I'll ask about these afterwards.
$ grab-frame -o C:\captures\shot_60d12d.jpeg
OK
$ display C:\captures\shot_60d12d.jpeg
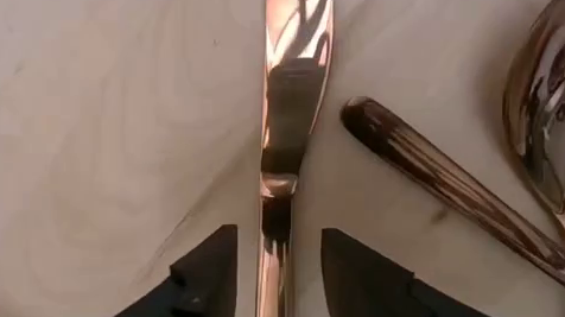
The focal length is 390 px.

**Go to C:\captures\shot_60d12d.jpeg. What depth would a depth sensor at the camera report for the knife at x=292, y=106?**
Close to 11.3 cm.

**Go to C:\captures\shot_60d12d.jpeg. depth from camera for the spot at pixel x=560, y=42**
It's about 10.0 cm away.

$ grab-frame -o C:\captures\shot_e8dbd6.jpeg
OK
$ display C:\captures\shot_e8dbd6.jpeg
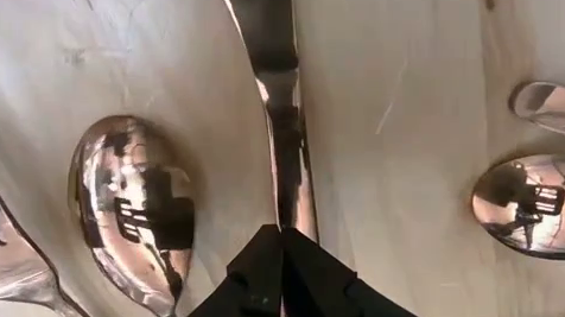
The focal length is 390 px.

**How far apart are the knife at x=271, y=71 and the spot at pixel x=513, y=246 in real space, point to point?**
It comes to 9.1 cm.

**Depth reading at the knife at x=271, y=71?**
Estimated at 9.9 cm.

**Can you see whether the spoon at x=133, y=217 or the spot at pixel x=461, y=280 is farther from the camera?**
It's the spot at pixel x=461, y=280.

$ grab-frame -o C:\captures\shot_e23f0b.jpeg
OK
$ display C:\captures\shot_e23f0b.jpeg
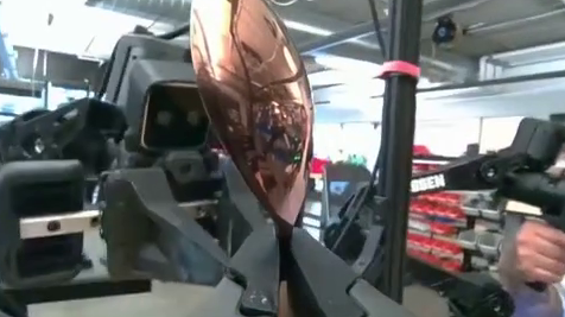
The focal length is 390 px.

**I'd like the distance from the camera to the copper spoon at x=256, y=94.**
The camera is 9.5 cm from the copper spoon at x=256, y=94.

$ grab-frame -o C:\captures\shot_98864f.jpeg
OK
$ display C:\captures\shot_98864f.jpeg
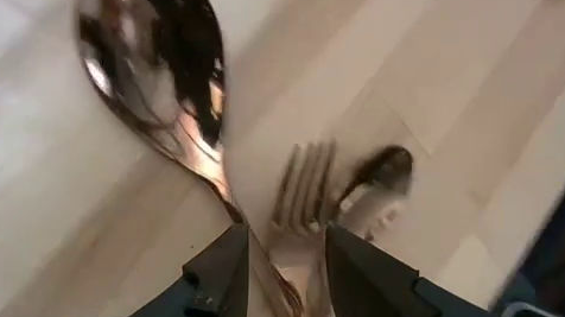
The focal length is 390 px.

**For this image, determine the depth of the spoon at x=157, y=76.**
12.3 cm.

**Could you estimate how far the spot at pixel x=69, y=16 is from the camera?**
Maybe 11.4 cm.

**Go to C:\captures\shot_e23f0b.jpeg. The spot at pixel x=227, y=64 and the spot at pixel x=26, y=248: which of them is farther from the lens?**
That's the spot at pixel x=26, y=248.

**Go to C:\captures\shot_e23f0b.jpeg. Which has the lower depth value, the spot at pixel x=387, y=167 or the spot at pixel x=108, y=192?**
Looks like the spot at pixel x=108, y=192.

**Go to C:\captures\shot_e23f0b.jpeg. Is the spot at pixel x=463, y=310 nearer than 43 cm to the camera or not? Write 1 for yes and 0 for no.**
0

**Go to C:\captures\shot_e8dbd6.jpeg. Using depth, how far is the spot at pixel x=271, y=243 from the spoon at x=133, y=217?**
Around 3.7 cm, point to point.

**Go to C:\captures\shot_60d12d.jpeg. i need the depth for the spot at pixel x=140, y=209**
Looks like 12.2 cm.

